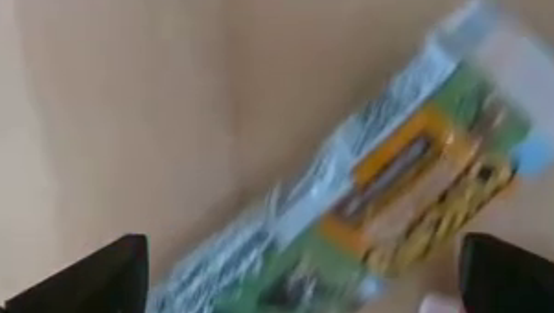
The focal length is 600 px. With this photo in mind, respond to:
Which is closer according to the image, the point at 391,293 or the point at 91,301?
the point at 91,301

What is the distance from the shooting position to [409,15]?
9.8 cm

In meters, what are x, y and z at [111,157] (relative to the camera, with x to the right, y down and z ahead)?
(-0.033, 0.000, 0.116)

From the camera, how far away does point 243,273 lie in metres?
0.114

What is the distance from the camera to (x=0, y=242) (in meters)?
0.129

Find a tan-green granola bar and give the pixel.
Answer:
(361, 218)

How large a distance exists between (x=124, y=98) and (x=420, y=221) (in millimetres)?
59

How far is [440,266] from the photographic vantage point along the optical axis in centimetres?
12.0

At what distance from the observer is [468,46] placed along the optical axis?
99mm

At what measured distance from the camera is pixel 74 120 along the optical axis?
0.114 metres

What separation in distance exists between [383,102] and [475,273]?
0.032 metres

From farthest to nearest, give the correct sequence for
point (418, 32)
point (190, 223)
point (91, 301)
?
point (190, 223) → point (418, 32) → point (91, 301)

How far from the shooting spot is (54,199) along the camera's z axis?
12.2cm

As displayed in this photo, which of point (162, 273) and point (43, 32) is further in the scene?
point (162, 273)

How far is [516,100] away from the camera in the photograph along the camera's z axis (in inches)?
4.00

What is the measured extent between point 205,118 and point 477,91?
0.047m

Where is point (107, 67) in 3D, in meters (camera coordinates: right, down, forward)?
(-0.032, -0.017, 0.108)

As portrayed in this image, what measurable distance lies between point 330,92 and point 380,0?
0.018 meters
